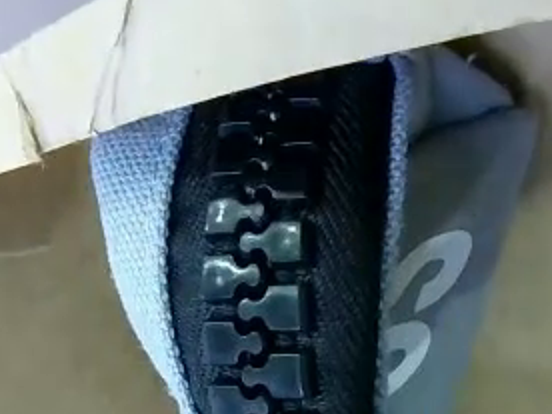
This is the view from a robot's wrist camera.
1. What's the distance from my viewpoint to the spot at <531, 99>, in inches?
5.8 inches
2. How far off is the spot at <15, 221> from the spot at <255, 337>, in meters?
0.105 meters
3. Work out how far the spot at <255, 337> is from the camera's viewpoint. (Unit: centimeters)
8.7 centimeters
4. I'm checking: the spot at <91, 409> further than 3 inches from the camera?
Yes
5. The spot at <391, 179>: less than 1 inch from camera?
No
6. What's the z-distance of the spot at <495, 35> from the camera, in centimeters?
14.6 centimeters
